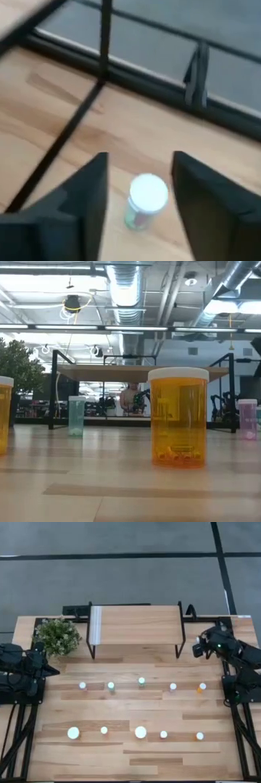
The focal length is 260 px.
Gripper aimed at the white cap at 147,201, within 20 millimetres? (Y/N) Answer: N
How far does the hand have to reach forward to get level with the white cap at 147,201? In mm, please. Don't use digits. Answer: Forty-three millimetres
